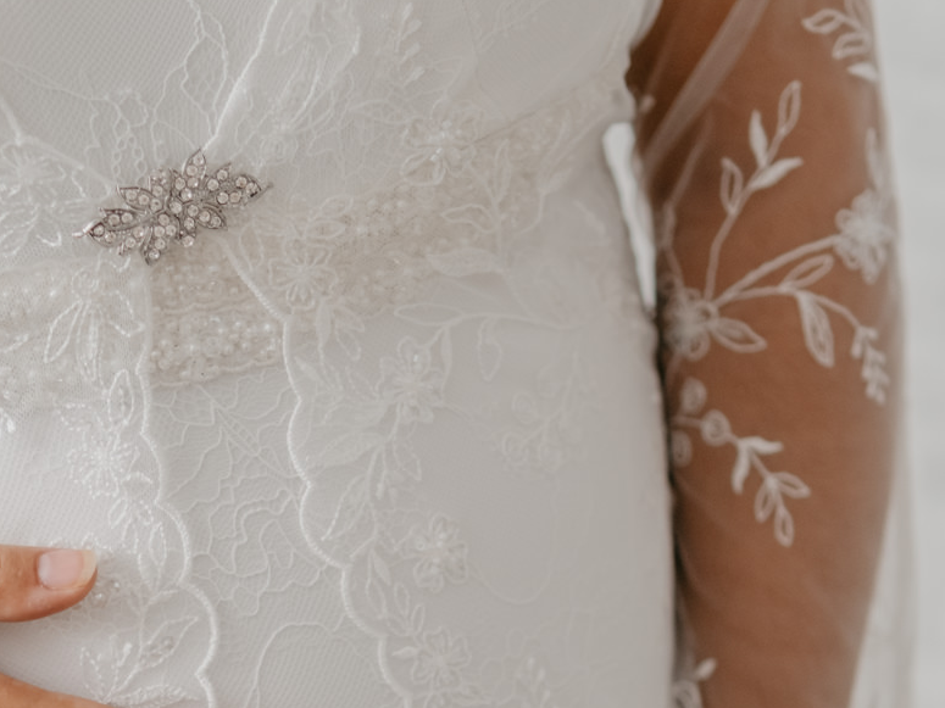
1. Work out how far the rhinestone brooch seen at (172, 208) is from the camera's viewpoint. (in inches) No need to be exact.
Somewhere near 32 inches.
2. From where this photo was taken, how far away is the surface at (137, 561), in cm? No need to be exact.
83 centimetres from the camera.
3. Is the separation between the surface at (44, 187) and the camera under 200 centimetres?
yes
